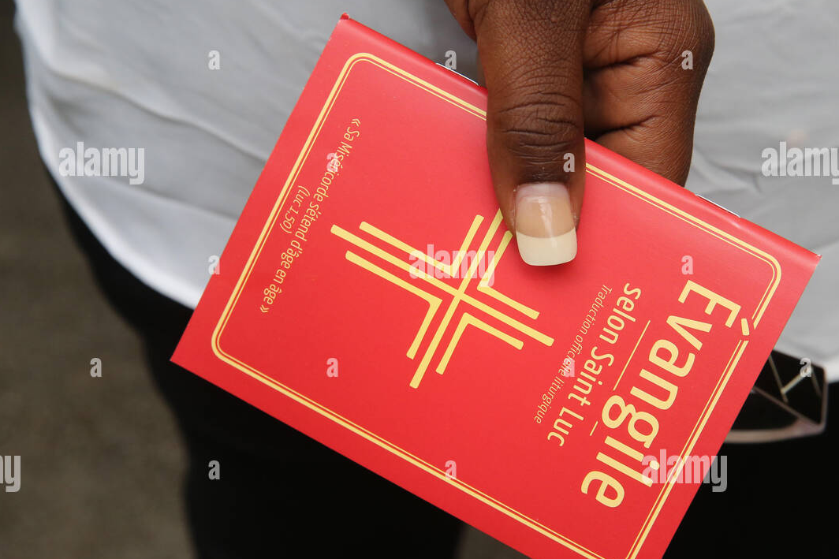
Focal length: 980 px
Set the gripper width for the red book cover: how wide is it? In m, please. 0.094 m
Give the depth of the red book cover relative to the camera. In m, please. 0.237 m
